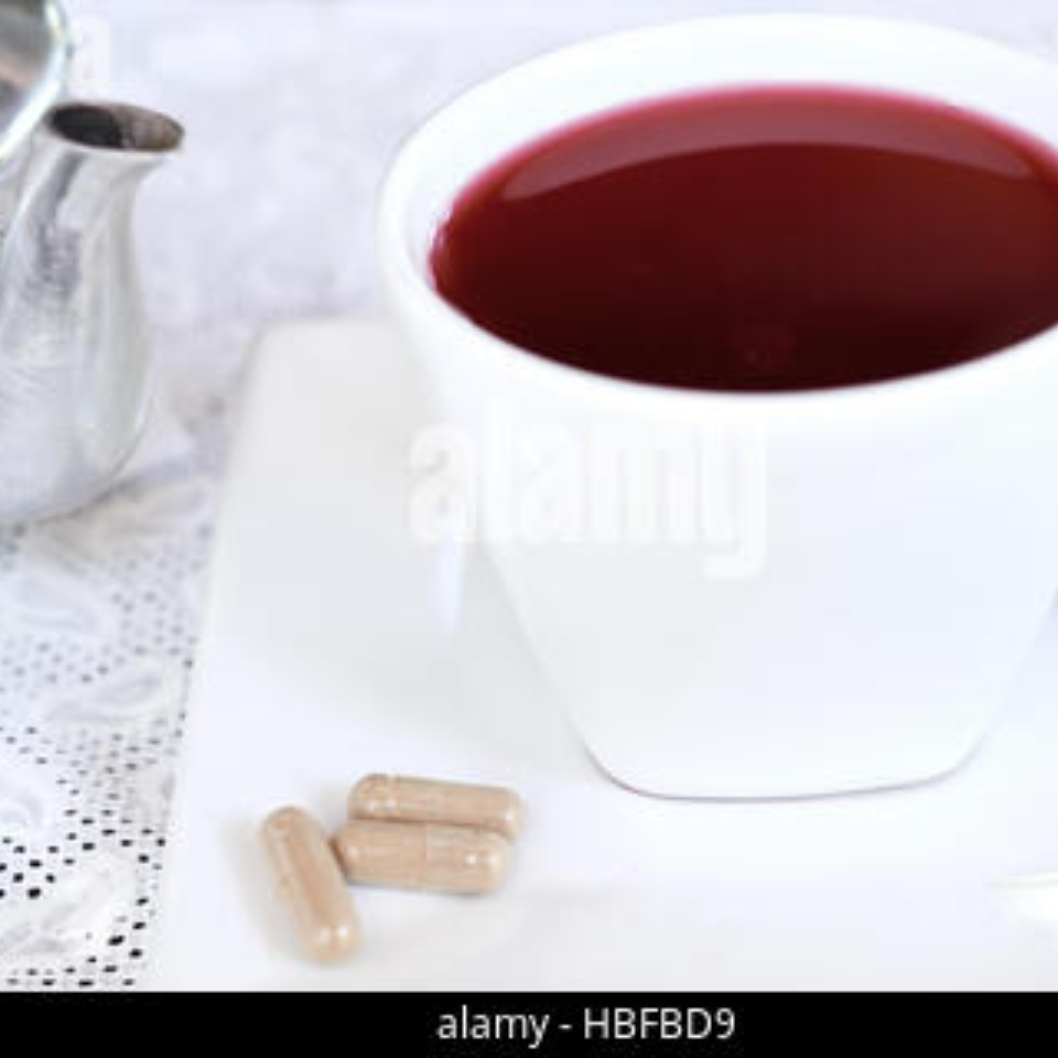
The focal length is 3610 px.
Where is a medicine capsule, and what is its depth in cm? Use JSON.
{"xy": [424, 857], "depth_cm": 43.2}
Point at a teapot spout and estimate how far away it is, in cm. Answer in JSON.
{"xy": [31, 325], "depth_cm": 47.8}
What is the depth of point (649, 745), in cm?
44.3
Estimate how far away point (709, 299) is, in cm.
43.0
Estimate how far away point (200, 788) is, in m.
0.45
